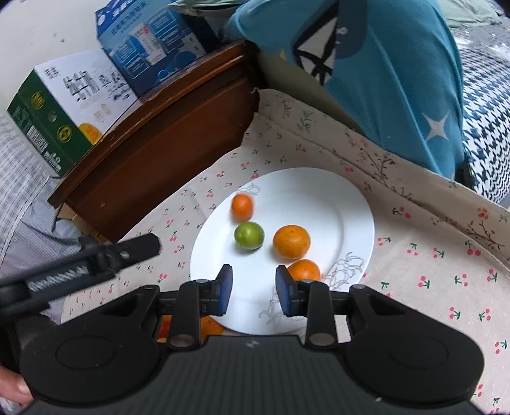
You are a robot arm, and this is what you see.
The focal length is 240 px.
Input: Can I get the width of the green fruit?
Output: 0.032 metres
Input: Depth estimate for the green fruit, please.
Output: 0.247 metres
